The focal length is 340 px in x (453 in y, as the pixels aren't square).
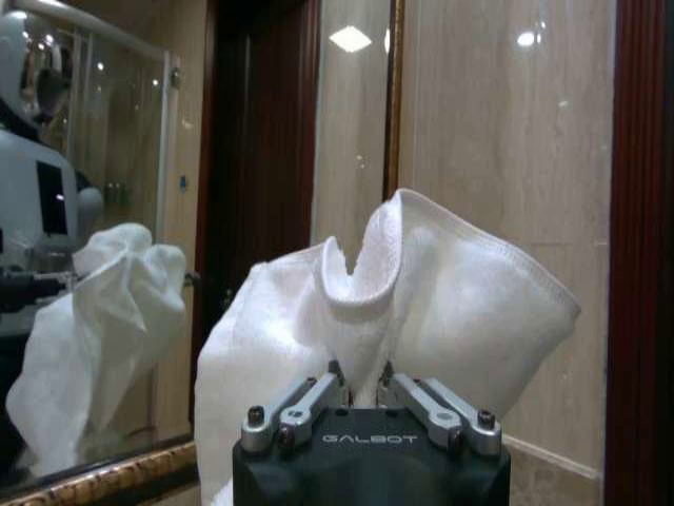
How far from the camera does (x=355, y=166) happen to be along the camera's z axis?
0.923 meters

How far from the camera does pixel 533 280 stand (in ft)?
0.722

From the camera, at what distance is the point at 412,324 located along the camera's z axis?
0.209m

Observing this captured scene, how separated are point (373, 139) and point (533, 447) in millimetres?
619

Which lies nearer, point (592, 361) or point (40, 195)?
point (592, 361)

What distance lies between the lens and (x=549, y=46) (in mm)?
655

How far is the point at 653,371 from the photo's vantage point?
19.98 inches

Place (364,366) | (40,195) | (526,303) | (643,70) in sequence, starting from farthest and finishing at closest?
(40,195), (643,70), (526,303), (364,366)

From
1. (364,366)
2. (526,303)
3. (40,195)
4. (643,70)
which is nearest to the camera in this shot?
(364,366)

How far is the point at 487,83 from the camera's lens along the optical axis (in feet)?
2.392

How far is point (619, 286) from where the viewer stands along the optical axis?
53.8 cm

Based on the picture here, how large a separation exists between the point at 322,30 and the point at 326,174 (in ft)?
1.103

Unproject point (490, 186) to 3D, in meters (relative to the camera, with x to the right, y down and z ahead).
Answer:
(0.303, -0.105, 0.709)

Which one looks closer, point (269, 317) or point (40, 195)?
point (269, 317)

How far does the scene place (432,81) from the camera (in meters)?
0.816

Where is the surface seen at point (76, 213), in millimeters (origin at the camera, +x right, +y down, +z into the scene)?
(-669, -76, 859)

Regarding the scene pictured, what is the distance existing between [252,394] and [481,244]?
16.5 cm

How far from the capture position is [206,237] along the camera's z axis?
1384mm

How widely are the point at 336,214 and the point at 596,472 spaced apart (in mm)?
677

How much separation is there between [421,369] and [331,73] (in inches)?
36.10

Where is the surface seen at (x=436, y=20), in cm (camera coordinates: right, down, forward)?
(22.3, -41.7, 82.1)

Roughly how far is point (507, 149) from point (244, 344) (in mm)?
640

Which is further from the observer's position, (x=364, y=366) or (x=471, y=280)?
(x=471, y=280)
